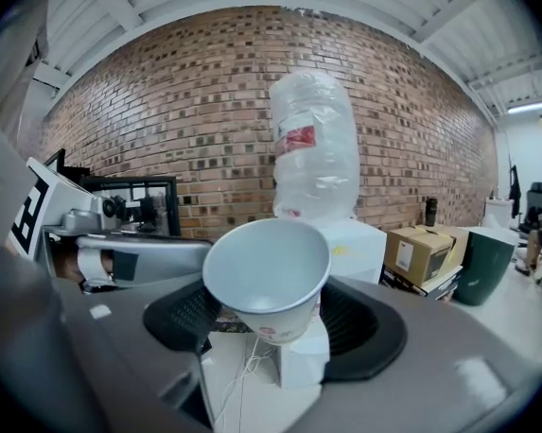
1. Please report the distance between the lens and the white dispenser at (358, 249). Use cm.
31 cm.
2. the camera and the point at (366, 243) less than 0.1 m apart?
Nope.
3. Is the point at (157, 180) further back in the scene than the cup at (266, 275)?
Yep.
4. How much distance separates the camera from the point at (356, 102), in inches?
24 in.
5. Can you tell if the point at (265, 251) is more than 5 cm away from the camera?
Yep.
